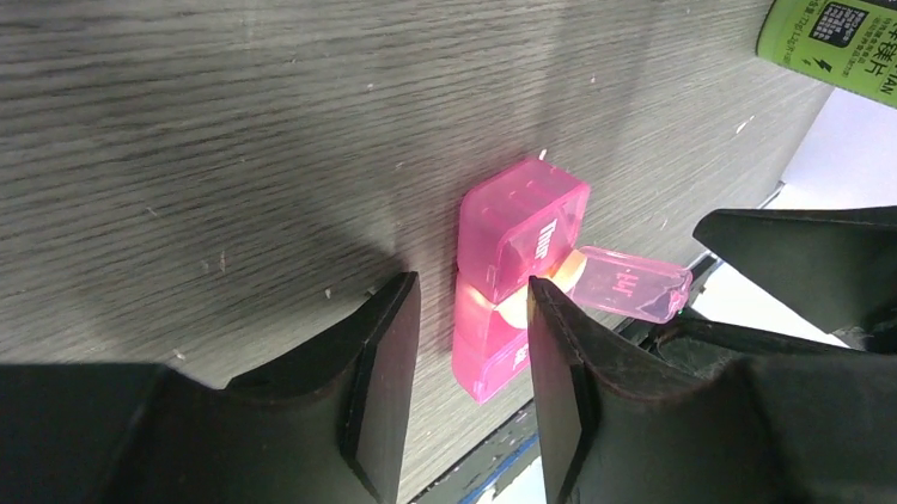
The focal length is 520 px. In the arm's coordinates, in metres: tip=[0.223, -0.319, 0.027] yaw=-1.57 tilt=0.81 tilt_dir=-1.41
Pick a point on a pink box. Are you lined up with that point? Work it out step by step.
Pink box: at (523, 208)
Going straight down, the gripper lands at: (468, 282)
Offset right in the image ≈ 0.015 m
Offset up in the image ≈ 0.023 m
Image right, in the arm's axes = (cos(yaw), sin(yaw)) = (cos(-1.57), sin(-1.57)) = (0.001, -1.000)
Image up, in the arm's axes = (-sin(yaw), cos(yaw)) = (1.000, 0.001)
Move = offset right * image right + offset up * image up = 0.015 * (0.001, -1.000) + 0.023 * (1.000, 0.001) = (0.023, -0.015) m
Goal = tip + move = (0.223, -0.319) + (0.023, -0.015) = (0.246, -0.334) m
Distance to move = sqrt(0.023^2 + (-0.015)^2) = 0.027 m
Lined up (within 0.02 m)? 0.027 >= 0.02, so no
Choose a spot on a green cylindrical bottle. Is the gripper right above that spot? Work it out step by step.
Green cylindrical bottle: at (879, 37)
Going straight down, the gripper lands at: (468, 282)
Offset right in the image ≈ 0.213 m
Offset up in the image ≈ 0.021 m
Image right, in the arm's axes = (cos(yaw), sin(yaw)) = (cos(-1.57), sin(-1.57)) = (0.001, -1.000)
Image up, in the arm's axes = (-sin(yaw), cos(yaw)) = (1.000, 0.001)
Move = offset right * image right + offset up * image up = 0.213 * (0.001, -1.000) + 0.021 * (1.000, 0.001) = (0.021, -0.213) m
Goal = tip + move = (0.223, -0.319) + (0.021, -0.213) = (0.244, -0.532) m
Distance to move = sqrt(0.021^2 + (-0.213)^2) = 0.214 m
Lined up (within 0.02 m)? 0.214 >= 0.02, so no
